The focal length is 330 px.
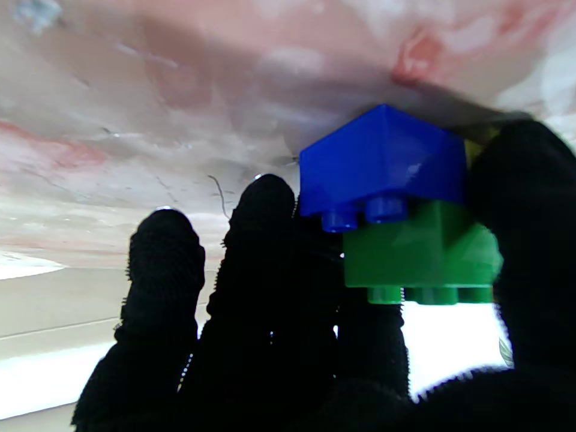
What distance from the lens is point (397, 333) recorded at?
11.3 cm

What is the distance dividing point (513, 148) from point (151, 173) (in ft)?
0.34

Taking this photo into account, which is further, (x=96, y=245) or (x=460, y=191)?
(x=96, y=245)

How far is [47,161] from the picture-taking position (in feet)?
0.33

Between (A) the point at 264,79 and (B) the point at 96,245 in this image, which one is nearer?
(A) the point at 264,79

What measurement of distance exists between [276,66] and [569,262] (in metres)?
0.06

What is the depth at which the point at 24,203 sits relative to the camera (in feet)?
0.47

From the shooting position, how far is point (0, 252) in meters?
0.27

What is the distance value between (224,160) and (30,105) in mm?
49

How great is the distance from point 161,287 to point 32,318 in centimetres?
36.4

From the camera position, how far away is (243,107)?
75 mm

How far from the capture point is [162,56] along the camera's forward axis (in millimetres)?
59

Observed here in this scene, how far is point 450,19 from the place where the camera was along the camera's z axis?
5.3 cm

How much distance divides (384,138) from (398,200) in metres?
0.01

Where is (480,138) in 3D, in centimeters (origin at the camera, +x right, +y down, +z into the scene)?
(5.2, -2.1, 8.7)

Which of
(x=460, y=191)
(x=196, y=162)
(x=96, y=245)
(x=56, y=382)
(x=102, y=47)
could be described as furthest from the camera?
(x=56, y=382)

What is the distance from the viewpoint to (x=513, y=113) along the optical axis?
3.03 inches

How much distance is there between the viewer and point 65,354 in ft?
1.18

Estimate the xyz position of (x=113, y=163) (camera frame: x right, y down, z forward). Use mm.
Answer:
(-55, -17, 103)

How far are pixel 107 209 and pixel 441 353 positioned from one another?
669mm

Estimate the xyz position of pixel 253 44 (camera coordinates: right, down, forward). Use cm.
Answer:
(-0.6, -3.0, 5.7)

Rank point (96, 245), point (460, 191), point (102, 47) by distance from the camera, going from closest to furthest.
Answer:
point (102, 47)
point (460, 191)
point (96, 245)

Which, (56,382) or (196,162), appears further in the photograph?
(56,382)
